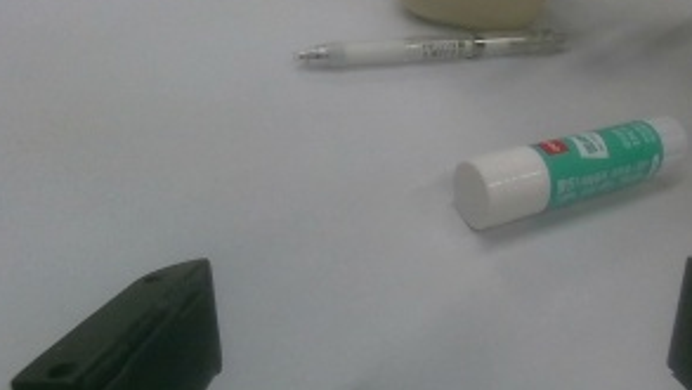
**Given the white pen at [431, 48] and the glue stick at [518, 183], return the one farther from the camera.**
The white pen.

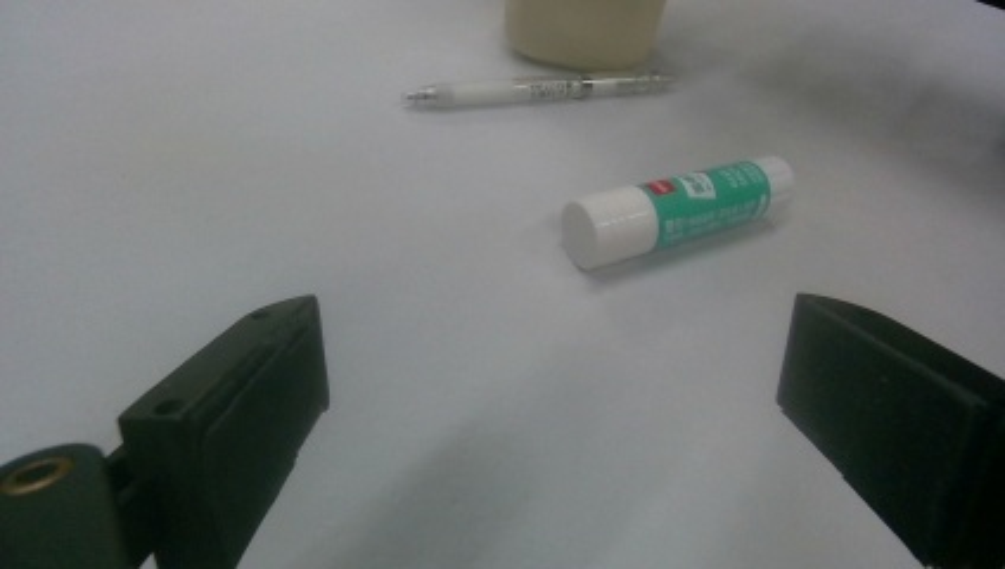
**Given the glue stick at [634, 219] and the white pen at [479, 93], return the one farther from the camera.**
The white pen.

